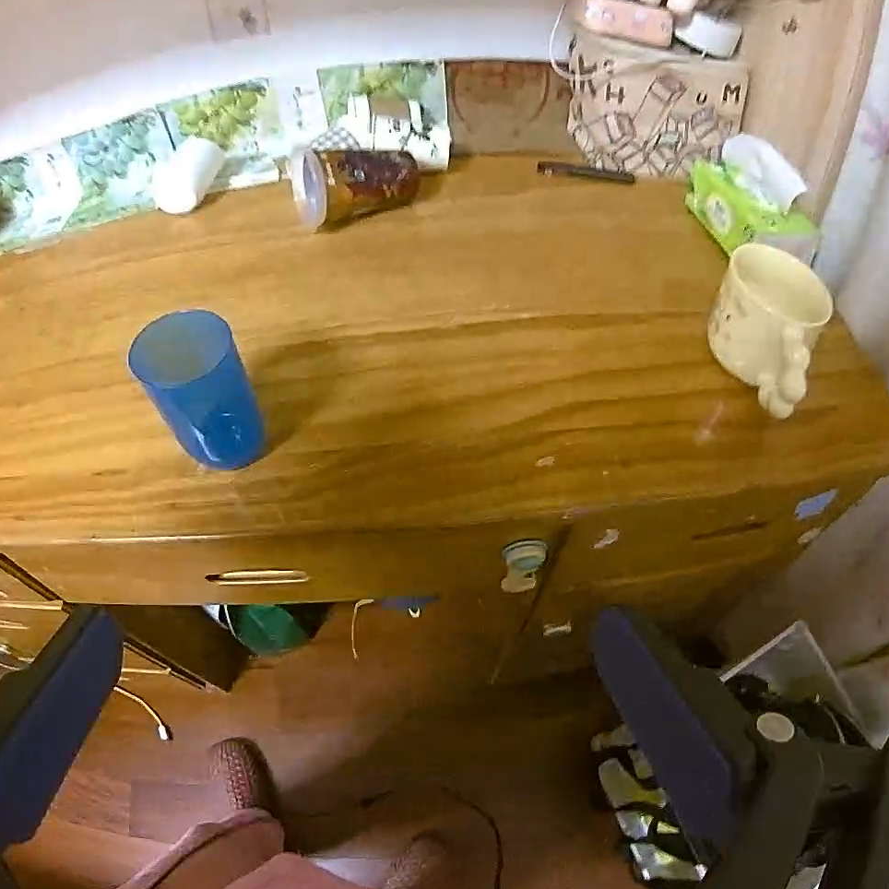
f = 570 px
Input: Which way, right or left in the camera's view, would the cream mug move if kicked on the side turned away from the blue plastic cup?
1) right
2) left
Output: 2
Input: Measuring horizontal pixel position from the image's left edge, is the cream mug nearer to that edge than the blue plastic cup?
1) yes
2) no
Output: 2
